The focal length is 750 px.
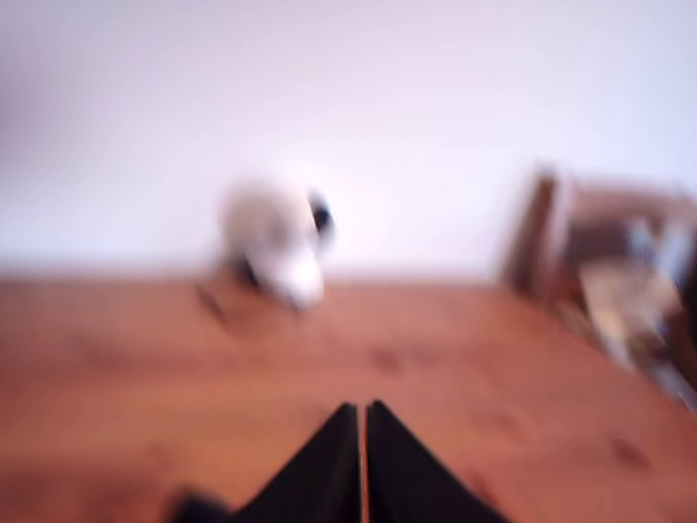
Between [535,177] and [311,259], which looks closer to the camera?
[311,259]

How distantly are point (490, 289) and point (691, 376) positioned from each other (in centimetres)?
28.8

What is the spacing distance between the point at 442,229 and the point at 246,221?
11.55 inches

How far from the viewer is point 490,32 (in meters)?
0.94

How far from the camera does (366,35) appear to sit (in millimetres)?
860

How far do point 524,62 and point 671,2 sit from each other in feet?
0.80

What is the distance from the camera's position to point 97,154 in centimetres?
77.6

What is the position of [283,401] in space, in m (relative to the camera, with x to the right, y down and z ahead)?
(-0.056, 0.120, 0.643)

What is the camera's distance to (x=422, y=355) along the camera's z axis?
79.7cm

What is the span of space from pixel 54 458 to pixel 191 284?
353 mm

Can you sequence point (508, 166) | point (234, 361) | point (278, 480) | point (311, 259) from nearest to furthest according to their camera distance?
point (278, 480), point (234, 361), point (311, 259), point (508, 166)

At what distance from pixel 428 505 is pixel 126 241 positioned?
784 mm

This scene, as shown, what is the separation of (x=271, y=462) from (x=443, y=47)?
1.860 feet

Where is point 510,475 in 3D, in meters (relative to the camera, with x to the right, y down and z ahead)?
(0.130, 0.172, 0.607)

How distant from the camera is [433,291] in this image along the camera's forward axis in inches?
39.41

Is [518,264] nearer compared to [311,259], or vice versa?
[311,259]

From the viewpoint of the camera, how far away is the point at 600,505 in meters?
0.59

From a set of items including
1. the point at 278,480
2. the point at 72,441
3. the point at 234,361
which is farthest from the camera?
the point at 234,361

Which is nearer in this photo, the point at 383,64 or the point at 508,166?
the point at 383,64

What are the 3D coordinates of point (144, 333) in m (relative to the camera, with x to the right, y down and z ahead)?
(-0.192, 0.068, 0.709)

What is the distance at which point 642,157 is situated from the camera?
1157mm

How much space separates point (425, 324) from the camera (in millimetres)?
880

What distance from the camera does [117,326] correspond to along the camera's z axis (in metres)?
0.71
